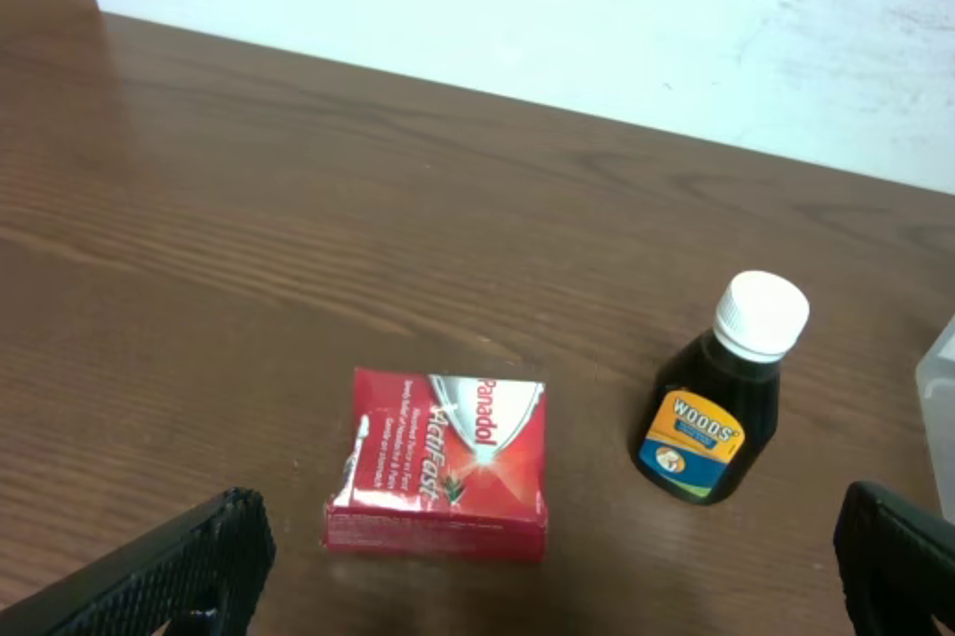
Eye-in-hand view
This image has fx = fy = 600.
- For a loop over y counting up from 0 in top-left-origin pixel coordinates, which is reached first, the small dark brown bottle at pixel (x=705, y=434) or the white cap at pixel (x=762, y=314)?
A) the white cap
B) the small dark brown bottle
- A
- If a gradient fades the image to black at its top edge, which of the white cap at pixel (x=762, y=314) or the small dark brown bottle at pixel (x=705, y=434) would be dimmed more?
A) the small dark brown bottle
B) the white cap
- B
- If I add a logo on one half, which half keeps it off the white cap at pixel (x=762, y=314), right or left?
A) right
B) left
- B
